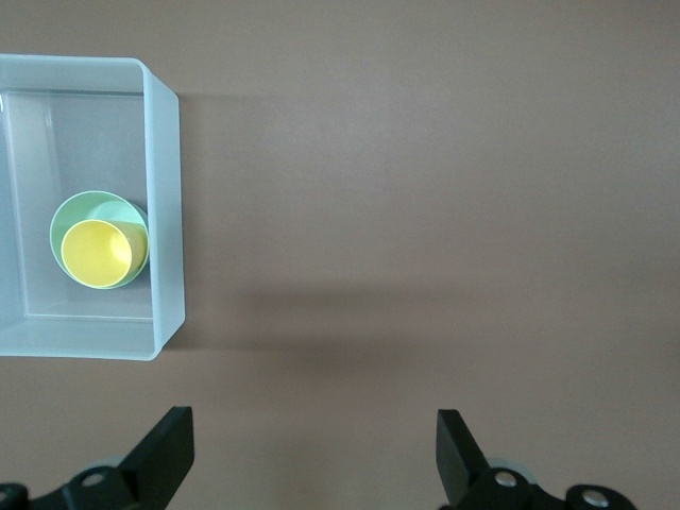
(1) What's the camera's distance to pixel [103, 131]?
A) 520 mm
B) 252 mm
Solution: A
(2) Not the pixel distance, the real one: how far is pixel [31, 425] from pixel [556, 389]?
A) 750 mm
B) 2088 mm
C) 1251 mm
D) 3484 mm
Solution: A
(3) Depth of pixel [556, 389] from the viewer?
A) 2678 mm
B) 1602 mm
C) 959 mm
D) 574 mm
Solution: D
